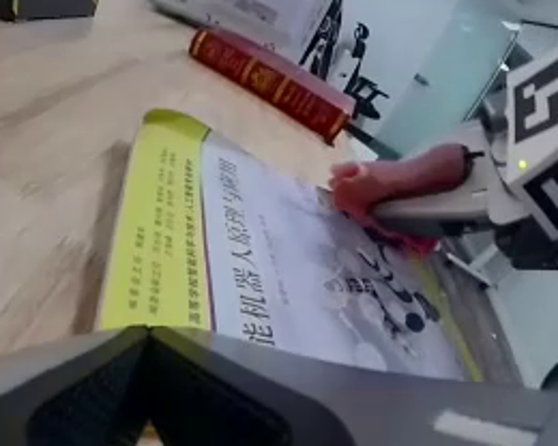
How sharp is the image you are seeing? Somewhat soft and blurry
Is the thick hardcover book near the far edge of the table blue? No, the thick hardcover book is red with gold markings.
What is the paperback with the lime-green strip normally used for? Reading and studying
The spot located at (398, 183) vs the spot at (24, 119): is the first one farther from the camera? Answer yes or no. yes
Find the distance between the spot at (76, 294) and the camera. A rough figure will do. approximately 12 cm
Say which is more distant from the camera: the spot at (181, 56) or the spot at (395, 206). the spot at (181, 56)
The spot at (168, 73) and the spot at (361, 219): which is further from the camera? the spot at (168, 73)
